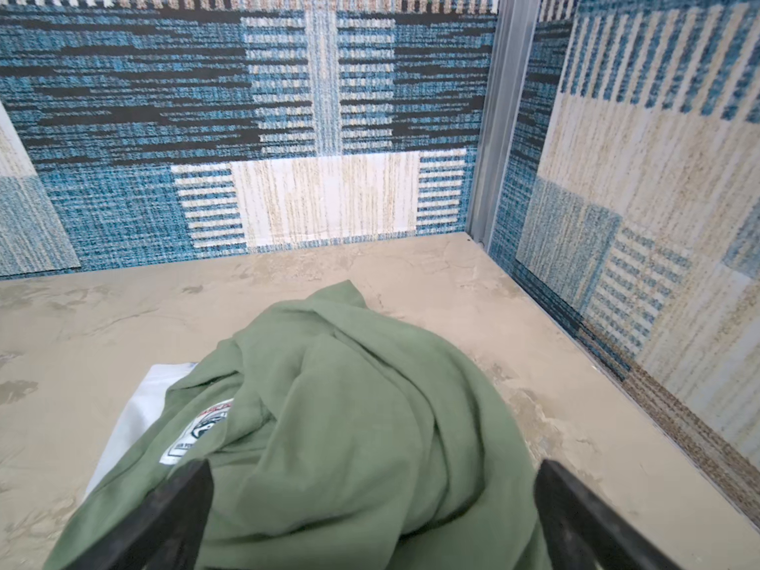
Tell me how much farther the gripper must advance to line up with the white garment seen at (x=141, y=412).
4.9 in more.
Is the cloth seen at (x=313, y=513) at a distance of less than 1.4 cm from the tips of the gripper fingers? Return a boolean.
false
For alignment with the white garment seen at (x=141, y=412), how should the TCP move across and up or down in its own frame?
Move 6.6 in to the left and 3.8 in down.
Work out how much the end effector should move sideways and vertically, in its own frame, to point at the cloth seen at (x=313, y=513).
In the gripper's frame, pointing the fingers straight at the cloth seen at (x=313, y=513) calls for a shift of 0.7 in to the left and 0.9 in down.
